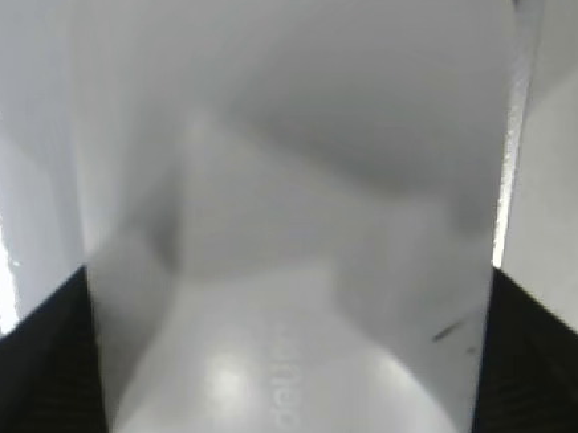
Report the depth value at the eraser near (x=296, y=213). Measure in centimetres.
about 9.4 centimetres
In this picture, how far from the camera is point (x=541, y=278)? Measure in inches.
about 5.9 inches
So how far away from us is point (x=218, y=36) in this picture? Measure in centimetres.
about 8.5 centimetres
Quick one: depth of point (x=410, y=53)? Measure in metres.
about 0.085 metres
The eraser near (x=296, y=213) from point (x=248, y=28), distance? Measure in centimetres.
about 2.7 centimetres
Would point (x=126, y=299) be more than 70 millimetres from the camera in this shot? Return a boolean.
true
